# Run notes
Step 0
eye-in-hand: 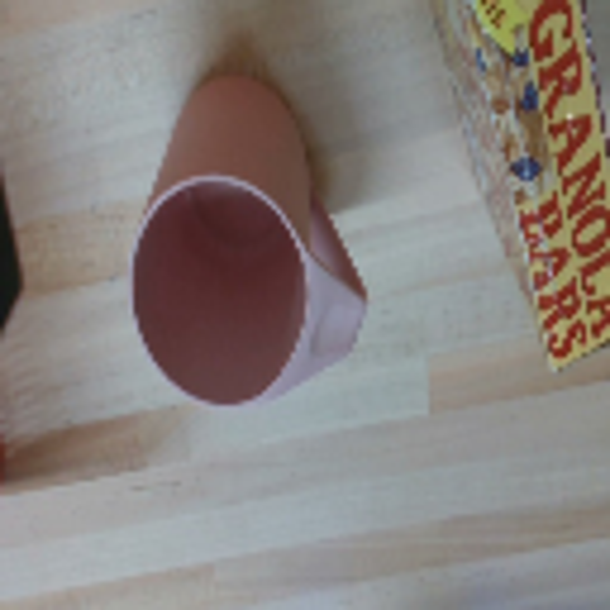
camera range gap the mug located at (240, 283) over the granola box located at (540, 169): 12 centimetres
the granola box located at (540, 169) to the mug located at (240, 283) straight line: 16 centimetres
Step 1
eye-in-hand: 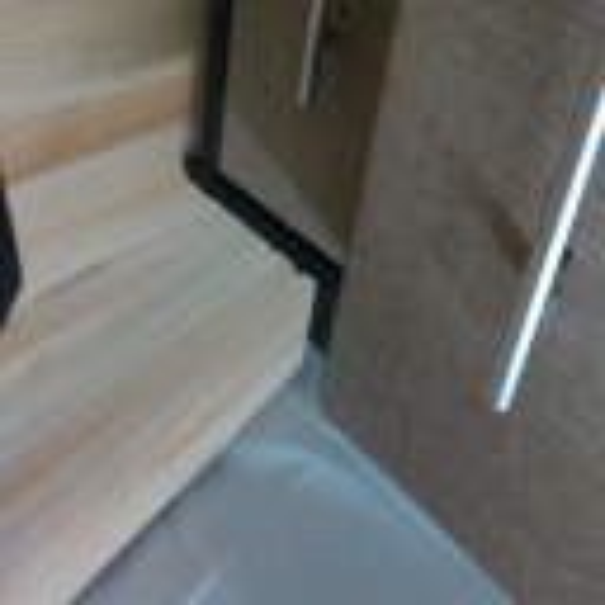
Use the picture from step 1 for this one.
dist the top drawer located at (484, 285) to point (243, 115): 27 centimetres
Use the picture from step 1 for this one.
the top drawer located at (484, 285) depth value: 29 centimetres
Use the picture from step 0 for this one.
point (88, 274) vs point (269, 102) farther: point (88, 274)
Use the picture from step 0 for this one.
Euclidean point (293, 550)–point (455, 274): 18 centimetres
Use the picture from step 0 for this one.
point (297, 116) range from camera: 30 centimetres
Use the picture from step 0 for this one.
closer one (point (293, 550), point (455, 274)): point (455, 274)
